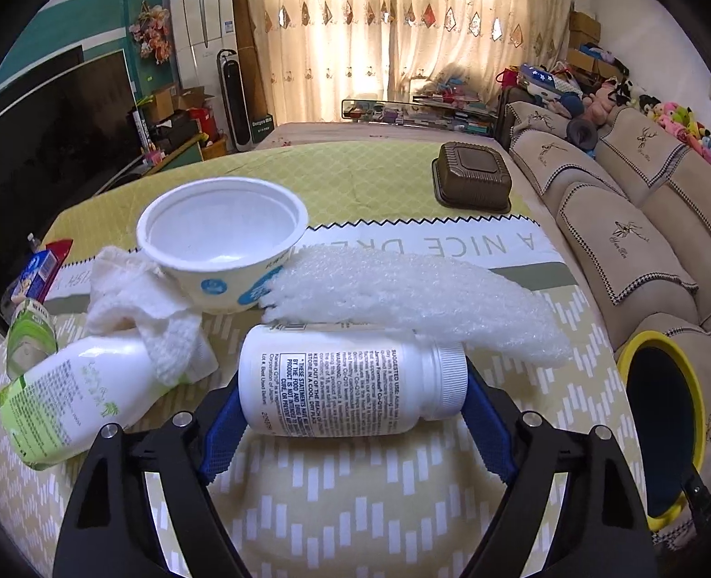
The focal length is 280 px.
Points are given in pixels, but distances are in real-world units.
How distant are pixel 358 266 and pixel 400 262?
0.057 feet

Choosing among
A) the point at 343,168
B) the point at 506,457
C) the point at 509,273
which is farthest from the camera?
the point at 343,168

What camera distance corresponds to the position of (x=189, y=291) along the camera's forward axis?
10.4 cm

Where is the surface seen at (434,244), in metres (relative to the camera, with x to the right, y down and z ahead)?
(0.053, -0.029, 0.181)

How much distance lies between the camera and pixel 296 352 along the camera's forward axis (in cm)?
9.2

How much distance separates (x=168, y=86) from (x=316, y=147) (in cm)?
203.9

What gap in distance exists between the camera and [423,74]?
6.288 feet

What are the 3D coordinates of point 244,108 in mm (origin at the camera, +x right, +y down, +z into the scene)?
(-885, -1440, 1775)

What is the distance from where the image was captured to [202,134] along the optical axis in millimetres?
1611

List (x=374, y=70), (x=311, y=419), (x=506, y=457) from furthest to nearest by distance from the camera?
(x=374, y=70) → (x=311, y=419) → (x=506, y=457)

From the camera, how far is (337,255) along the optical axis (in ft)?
0.387

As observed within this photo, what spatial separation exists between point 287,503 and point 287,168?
24.2cm

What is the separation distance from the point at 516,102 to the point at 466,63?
0.768 metres

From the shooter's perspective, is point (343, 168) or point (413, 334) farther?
point (343, 168)

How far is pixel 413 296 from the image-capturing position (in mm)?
101

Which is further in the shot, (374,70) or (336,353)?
(374,70)

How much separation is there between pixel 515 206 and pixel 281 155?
216 millimetres

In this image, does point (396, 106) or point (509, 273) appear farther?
point (396, 106)

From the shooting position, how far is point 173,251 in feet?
0.402

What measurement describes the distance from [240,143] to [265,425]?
2.414 metres

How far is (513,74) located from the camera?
1487mm

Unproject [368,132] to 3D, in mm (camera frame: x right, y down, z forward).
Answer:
(92, -1119, 1793)

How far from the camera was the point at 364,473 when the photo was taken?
98 mm
